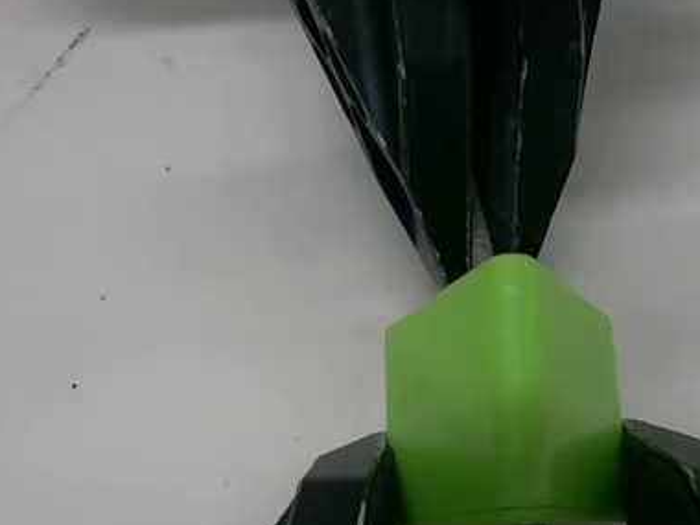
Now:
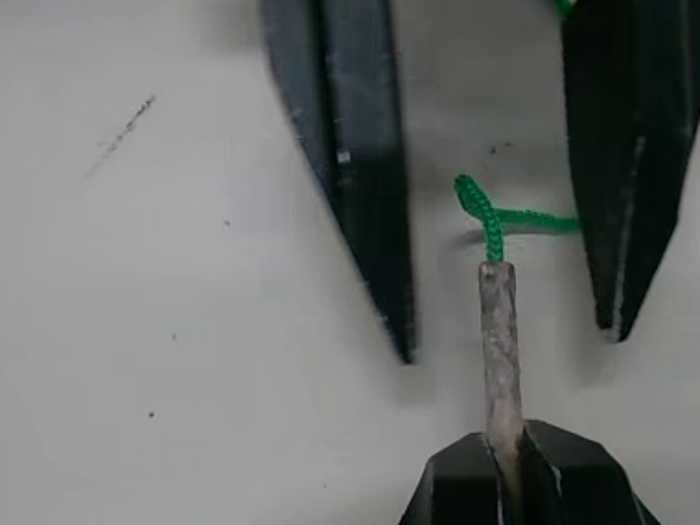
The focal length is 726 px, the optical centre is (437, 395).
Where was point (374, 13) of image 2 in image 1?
out of view
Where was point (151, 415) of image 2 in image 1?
[73, 386]
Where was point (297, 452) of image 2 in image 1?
[241, 428]
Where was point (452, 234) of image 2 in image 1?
hidden
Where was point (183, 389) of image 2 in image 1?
[110, 356]
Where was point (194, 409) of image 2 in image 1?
[122, 379]
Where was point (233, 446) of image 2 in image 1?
[166, 422]
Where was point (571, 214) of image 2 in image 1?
moved
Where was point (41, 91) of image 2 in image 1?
out of view
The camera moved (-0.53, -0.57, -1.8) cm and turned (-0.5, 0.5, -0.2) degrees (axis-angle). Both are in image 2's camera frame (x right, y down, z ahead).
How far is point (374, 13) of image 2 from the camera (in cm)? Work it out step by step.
Match in image 1: out of view, so can't triangulate
Depth: about 8.4 cm
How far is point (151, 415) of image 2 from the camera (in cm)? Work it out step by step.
Match in image 1: (73, 386)
Lens distortion: small
Without the rotation = (73, 386) rotated by (0.5, -0.5, 0.2) degrees = (65, 378)
Shift in x = 65 - 151 = -86 px
Pixels from centre = 65 - 437 = -372 px
Depth = (focal length * move right - pixels from centre * move ahead) / shift = (726 * (-0.53) - (-372) * (-1.8)) / (-86) = (-384.78 - 669.6) / (-86) = -1054.38 / (-86) = 12.3 cm
